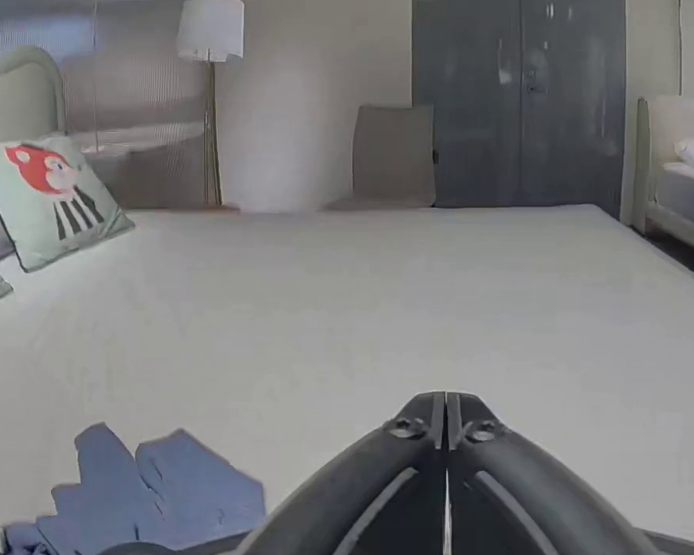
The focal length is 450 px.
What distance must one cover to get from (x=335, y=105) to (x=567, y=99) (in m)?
1.53

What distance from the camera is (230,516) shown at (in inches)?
13.52

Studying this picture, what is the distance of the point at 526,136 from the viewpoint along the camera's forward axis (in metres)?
2.61

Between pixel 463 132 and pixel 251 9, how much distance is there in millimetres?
1667

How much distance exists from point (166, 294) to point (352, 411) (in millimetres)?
499

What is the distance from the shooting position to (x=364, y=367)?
559mm

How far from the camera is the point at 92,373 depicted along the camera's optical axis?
0.56m

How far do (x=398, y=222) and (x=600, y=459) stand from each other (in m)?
0.94

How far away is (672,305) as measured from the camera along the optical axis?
589mm

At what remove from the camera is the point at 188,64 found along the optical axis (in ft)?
8.30

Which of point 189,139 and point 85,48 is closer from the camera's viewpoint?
point 85,48

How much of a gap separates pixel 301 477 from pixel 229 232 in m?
0.92

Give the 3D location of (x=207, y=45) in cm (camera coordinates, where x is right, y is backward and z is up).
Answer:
(-77.5, -204.7, 113.6)

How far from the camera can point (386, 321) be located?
0.67 meters

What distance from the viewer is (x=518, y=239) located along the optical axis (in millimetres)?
1001

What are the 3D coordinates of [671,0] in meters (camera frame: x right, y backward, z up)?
(2.140, -2.034, 1.863)

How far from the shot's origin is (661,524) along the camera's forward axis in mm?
263

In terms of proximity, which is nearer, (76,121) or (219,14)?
(76,121)

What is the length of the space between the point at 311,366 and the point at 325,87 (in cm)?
251.2

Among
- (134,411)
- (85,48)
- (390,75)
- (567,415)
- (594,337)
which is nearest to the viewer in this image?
(567,415)

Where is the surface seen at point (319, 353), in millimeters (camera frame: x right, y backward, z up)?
(-38, -596, -102)

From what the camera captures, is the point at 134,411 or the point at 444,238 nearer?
the point at 134,411

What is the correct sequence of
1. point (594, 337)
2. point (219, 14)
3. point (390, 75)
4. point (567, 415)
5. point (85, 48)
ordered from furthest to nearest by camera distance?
point (390, 75)
point (219, 14)
point (85, 48)
point (594, 337)
point (567, 415)
